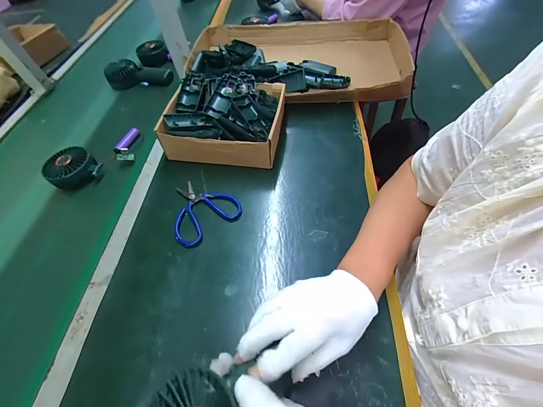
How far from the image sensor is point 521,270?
0.654ft

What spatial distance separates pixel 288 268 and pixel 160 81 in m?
0.618

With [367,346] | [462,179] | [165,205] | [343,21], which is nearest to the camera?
[462,179]

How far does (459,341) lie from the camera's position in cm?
23.3

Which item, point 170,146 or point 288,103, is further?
point 288,103

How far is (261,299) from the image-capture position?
1.205 ft

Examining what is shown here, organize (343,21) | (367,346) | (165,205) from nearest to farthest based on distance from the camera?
(367,346) < (165,205) < (343,21)

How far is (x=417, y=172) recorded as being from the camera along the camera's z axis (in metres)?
0.366

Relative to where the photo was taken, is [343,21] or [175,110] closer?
[175,110]

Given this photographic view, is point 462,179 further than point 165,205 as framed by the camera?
No

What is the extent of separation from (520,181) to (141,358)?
1.412ft

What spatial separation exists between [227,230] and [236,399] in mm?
241

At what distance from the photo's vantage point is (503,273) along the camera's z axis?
21.0 centimetres

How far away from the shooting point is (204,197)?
46.4 cm

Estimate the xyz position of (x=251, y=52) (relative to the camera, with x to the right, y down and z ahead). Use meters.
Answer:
(-0.052, -0.380, 0.679)

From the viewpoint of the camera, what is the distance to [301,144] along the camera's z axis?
1.776ft

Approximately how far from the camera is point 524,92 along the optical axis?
0.715 ft

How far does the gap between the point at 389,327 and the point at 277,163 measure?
0.320 metres

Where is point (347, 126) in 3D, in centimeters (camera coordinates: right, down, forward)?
(15.7, -16.0, 55.6)

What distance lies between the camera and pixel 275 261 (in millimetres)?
397

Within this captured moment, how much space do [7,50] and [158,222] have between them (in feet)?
2.153

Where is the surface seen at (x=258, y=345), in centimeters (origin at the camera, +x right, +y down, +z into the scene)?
(-1.3, 14.4, 27.3)

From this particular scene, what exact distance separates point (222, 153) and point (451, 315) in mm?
391
